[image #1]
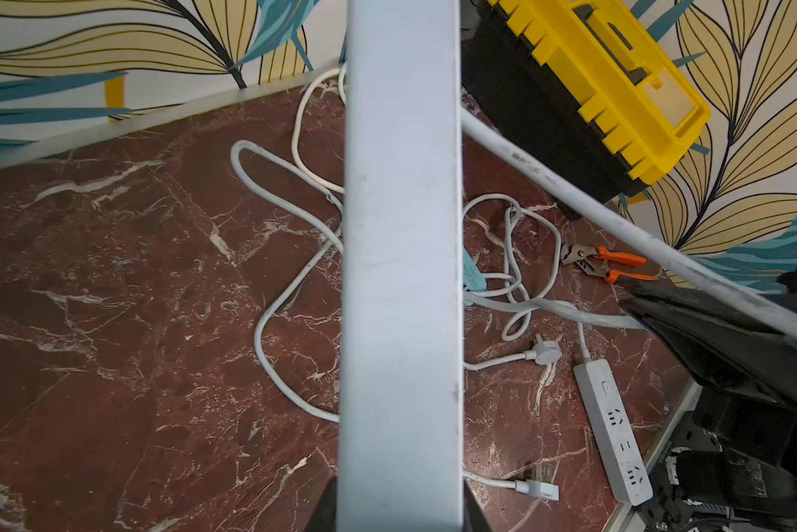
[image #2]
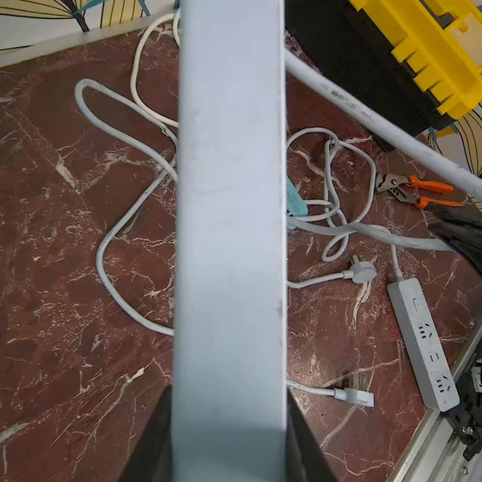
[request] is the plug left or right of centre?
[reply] right
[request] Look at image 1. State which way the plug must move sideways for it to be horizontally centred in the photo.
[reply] left
